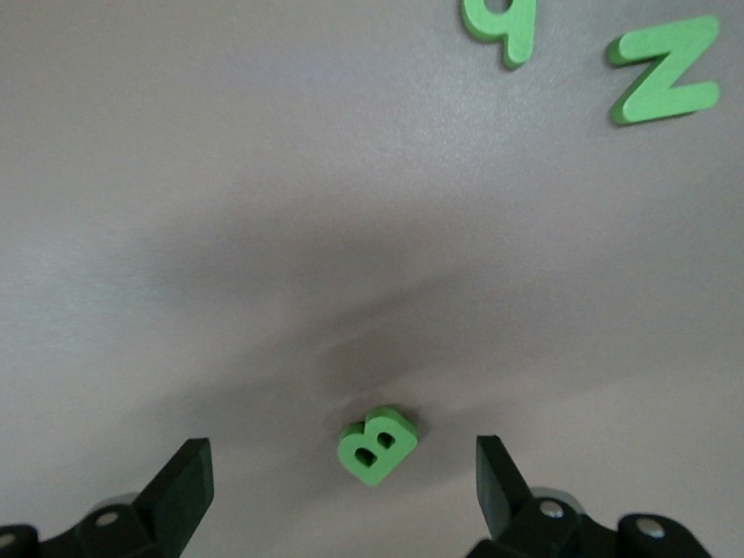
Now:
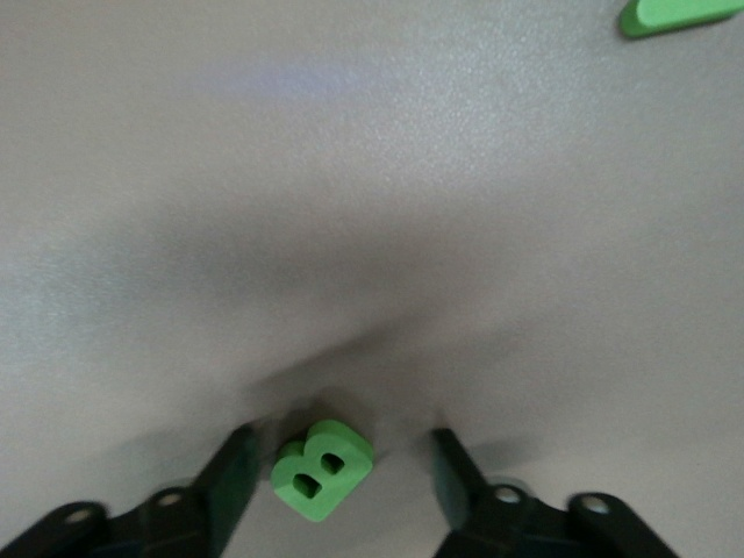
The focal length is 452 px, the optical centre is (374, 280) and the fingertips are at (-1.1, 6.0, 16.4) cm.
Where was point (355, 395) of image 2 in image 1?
[403, 388]
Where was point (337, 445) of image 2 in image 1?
[390, 426]
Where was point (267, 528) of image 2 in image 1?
[333, 490]
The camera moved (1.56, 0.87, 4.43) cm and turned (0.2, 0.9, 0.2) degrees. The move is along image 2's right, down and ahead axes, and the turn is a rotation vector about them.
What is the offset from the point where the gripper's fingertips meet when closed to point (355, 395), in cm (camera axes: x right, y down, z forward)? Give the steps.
Match in image 1: (403, 388)
Lens distortion: small
With the camera's turn undone = (403, 388) rotated by (-0.2, -0.9, -0.2) degrees = (396, 389)
Shift in x = 396 − 355 = 41 px
Pixels from centre = 396 − 374 = 22 px
Depth = (focal length × move right − pixels from centre × move ahead) ÷ shift = (452 × 1.56 − 22 × 4.43) ÷ 41 = (705.12 − 97.46) ÷ 41 = 607.66 ÷ 41 = 14.8 cm
Right of the camera = (x − centre x) × depth ÷ focal length = (355 − 374) × 14.8 ÷ 452 = -0.6 cm
Down from the camera = (y − centre y) × depth ÷ focal length = (395 − 280) × 14.8 ÷ 452 = 3.8 cm
From the fingertips = (right, down, depth) − fingertips = (-0.6, 3.8, 14.8) − (-1.1, 6.0, 16.4) = (0.5, -2.2, -1.6) cm
Would the fingertips close on that exact spot? no
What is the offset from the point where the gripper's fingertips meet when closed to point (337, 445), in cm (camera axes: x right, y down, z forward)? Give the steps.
Match in image 1: (390, 426)
Lens distortion: small
With the camera's turn undone = (390, 426) rotated by (-0.2, -0.9, -0.2) degrees = (383, 428)
Shift in x = 383 − 337 = 46 px
Pixels from centre = 383 − 374 = 9 px
Depth = (focal length × move right − pixels from centre × move ahead) ÷ shift = (452 × 1.56 − 9 × 4.43) ÷ 46 = (705.12 − 39.87) ÷ 46 = 665.25 ÷ 46 = 14.5 cm
Right of the camera = (x − centre x) × depth ÷ focal length = (337 − 374) × 14.5 ÷ 452 = -1.2 cm
Down from the camera = (y − centre y) × depth ÷ focal length = (445 − 280) × 14.5 ÷ 452 = 5.3 cm
From the fingertips = (right, down, depth) − fingertips = (-1.2, 5.3, 14.5) − (-1.1, 6.0, 16.4) = (-0.1, -0.7, -1.9) cm
Would the fingertips close on that exact spot? yes
